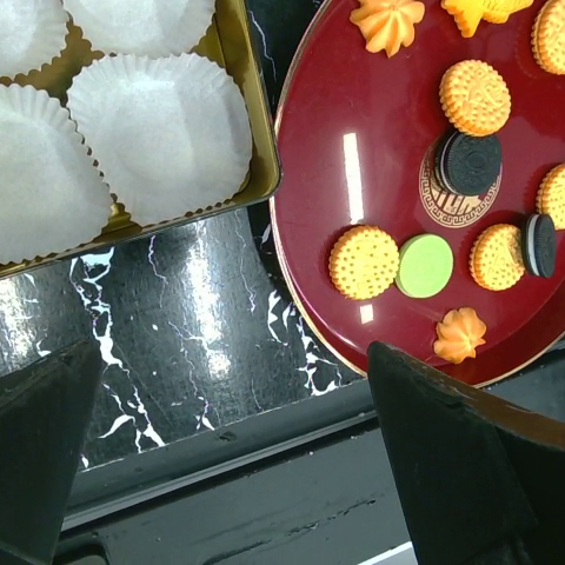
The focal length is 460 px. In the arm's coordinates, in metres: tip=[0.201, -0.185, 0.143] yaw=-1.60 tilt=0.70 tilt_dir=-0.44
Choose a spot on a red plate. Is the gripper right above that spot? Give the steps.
Red plate: at (361, 120)
Going straight down, the gripper lands at: (167, 268)
Error right in the picture ≈ 0.121 m
Error up in the picture ≈ 0.089 m
Picture right, in the arm's axes = (cos(yaw), sin(yaw)) = (cos(-1.60), sin(-1.60)) = (-0.029, -1.000)
Picture up, in the arm's axes = (-sin(yaw), cos(yaw)) = (1.000, -0.029)
Move = error right × picture right + error up × picture up = 0.121 × (-0.029, -1.000) + 0.089 × (1.000, -0.029) = (0.085, -0.124) m
New position = tip + move = (0.201, -0.185) + (0.085, -0.124) = (0.286, -0.309) m
Length of the move = √(0.085² + (-0.124)²) = 0.150 m
Lined up (within 0.02 m)? 0.150 ≥ 0.02, so no
